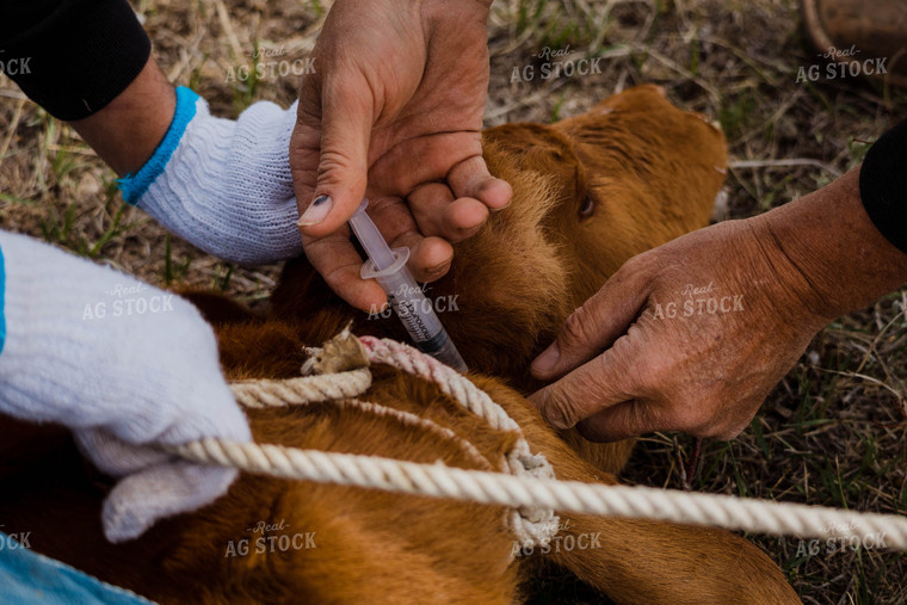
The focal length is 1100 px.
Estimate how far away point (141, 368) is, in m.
0.47
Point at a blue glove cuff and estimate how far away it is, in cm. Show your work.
Location: (162, 150)
Opposite edges: (128, 202), (195, 93)
Size in the image = sqrt((195 - 128)^2 + (202 - 93)^2) = 128 px
Actual size: about 9.0 cm
Depth = focal length * actual size / size in the image = 1100 * 9.0 / 128 = 77.3 cm
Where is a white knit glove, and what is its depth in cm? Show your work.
Location: (224, 183)
Opposite edges: (167, 133), (301, 247)
Size in the image = sqrt((301 - 167)^2 + (247 - 133)^2) = 176 px
Actual size: about 12.0 cm
Depth = focal length * actual size / size in the image = 1100 * 12.0 / 176 = 75.0 cm
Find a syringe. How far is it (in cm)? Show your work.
Location: (403, 291)
Opposite edges: (355, 214), (460, 371)
Size in the image = sqrt((460 - 355)^2 + (371 - 214)^2) = 189 px
Actual size: about 10.9 cm
Depth = focal length * actual size / size in the image = 1100 * 10.9 / 189 = 63.4 cm
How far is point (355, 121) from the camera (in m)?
0.61
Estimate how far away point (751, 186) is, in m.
0.98
